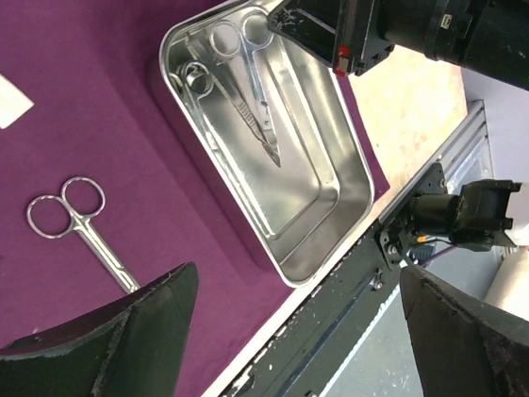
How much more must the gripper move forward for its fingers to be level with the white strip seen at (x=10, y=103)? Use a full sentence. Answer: Along the gripper's pointing direction, the white strip seen at (x=10, y=103) lies ahead of the fingertips by 11.5 centimetres.
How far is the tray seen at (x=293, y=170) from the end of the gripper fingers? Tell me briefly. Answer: Measured from the fingertips, the tray is 25.0 centimetres away.
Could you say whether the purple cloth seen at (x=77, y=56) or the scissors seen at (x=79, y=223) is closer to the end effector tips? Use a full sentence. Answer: Comparing the purple cloth with the scissors seen at (x=79, y=223), the fingertips are nearer to the scissors.
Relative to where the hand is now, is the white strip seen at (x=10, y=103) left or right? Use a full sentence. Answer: The lateral correction needed for the white strip seen at (x=10, y=103) is to the left.
